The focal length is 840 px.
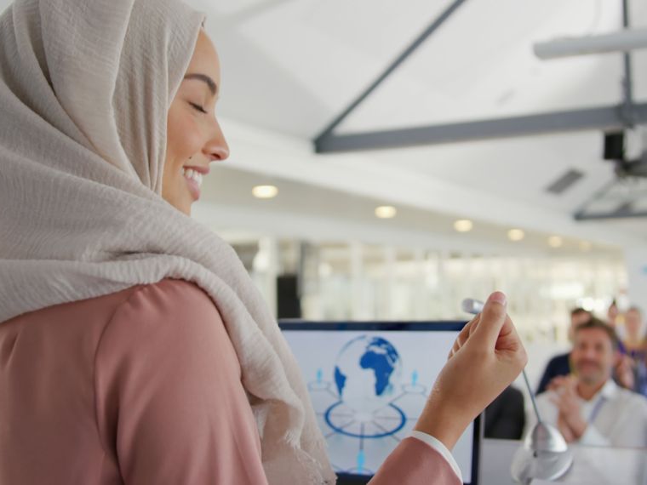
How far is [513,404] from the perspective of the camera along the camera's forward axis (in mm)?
4226

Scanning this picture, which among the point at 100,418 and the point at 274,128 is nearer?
the point at 100,418

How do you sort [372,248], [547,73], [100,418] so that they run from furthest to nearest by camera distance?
1. [372,248]
2. [547,73]
3. [100,418]

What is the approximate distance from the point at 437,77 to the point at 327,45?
4.24 ft

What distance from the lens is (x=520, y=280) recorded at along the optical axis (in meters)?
14.5

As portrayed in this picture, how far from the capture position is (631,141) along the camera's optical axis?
35.8 feet

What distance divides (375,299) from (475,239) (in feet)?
6.23

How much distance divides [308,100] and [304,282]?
485 cm

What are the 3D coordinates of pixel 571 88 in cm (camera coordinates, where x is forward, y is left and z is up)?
(806, -240, 149)

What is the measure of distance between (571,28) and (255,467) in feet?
21.8

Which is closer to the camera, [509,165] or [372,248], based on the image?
[509,165]

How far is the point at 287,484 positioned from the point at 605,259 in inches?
636

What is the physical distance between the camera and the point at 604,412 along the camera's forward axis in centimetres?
387

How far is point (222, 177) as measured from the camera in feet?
21.3

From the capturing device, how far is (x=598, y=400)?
394 cm

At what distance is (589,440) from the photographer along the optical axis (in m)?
3.40

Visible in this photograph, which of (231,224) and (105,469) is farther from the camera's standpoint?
(231,224)

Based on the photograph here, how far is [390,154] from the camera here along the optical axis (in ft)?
24.5

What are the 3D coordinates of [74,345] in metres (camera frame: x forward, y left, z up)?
(0.68, 0.20, -0.08)

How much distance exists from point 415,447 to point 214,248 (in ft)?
0.80

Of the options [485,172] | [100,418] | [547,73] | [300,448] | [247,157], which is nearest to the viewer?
[100,418]

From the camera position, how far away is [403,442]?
74 cm

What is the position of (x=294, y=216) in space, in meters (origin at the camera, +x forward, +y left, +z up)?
(8.77, 0.30, 0.27)
